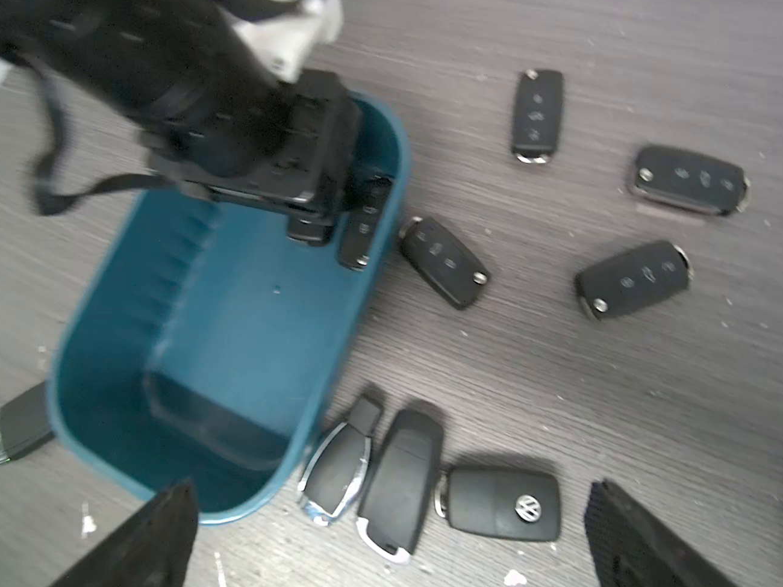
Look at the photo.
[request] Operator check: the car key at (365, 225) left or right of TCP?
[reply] Left.
